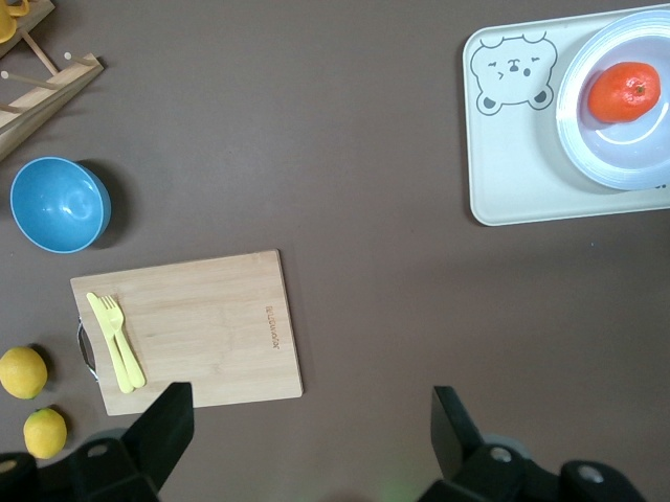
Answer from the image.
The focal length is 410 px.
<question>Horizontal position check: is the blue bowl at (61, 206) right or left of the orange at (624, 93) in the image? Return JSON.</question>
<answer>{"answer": "left"}</answer>
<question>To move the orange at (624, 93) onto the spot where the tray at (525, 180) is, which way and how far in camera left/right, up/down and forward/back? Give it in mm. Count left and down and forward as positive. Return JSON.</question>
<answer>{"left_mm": 93, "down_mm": 96, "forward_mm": 71}</answer>
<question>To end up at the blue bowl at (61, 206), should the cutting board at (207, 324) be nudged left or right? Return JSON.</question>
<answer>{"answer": "left"}</answer>
